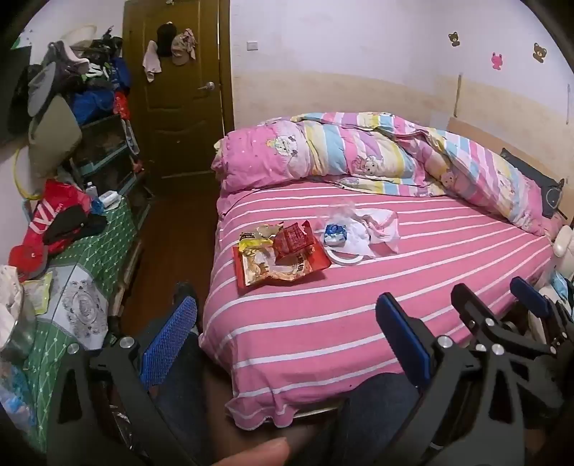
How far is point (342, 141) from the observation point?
2.603ft

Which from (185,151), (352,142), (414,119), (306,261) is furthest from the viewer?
(414,119)

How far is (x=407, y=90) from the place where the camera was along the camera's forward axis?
1584 mm

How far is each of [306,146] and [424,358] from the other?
2.705 ft

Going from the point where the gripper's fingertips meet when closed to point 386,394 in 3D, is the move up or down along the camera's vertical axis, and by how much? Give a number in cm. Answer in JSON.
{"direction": "down", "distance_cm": 21.7}

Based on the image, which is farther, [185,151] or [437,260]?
[185,151]

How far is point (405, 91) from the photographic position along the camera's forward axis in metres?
1.59

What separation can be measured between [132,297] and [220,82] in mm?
1560

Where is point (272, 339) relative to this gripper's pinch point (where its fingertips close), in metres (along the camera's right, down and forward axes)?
(-0.023, 0.158, 0.242)

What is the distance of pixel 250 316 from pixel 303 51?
6.109 ft

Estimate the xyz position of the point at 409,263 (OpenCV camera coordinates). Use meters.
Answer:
(0.321, 0.076, 0.505)

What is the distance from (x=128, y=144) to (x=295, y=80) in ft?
4.60

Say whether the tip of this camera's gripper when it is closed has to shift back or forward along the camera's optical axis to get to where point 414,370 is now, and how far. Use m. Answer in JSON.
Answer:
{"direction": "back", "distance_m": 0.064}

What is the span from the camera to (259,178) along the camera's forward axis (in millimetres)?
785

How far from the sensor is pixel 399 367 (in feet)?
1.16

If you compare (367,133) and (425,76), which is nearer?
(367,133)

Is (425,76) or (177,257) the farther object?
(425,76)

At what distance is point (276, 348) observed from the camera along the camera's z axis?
14.18 inches

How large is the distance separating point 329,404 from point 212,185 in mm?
1794

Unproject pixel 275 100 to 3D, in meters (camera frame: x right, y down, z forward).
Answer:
(-0.078, -1.078, 1.553)

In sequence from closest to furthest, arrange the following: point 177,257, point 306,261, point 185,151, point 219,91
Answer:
1. point 306,261
2. point 177,257
3. point 219,91
4. point 185,151

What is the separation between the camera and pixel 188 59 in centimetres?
112.0

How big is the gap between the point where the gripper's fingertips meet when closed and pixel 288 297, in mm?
317

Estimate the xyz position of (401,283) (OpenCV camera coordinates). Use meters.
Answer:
(0.270, 0.116, 0.454)

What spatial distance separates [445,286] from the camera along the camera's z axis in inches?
17.04

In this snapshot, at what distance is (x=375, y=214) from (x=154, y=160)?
5.870 ft

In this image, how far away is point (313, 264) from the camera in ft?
1.51
